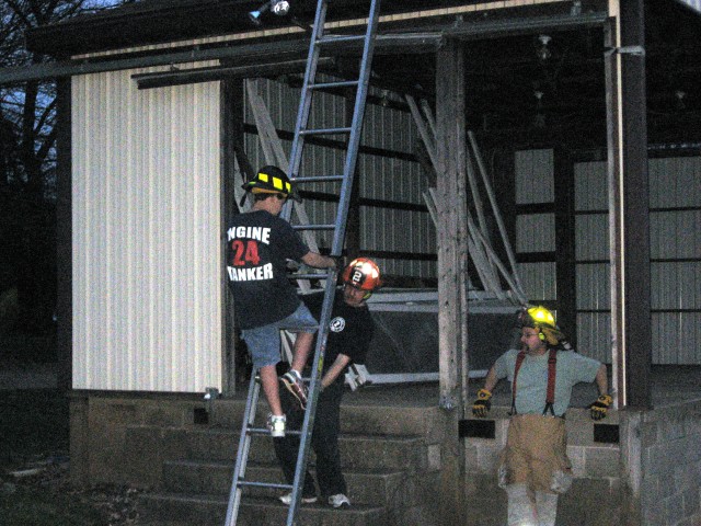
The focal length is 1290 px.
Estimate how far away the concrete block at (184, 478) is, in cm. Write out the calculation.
Edge pixels: (162, 477), (202, 477)
Actual size ≈ 32.1 cm
Size in the image = 202 − 162 = 40 px
Distance from the camera = focal length × actual size / size in the image = 1290 × 32.1 / 40 = 1035.2 cm
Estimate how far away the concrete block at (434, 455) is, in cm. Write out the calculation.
Edge pixels: (433, 444), (434, 470)
Actual size ≈ 21.4 cm
Size in the image = √((434 − 433)² + (470 − 444)²) = 26 px
Distance from the camera = focal length × actual size / size in the image = 1290 × 21.4 / 26 = 1061.8 cm
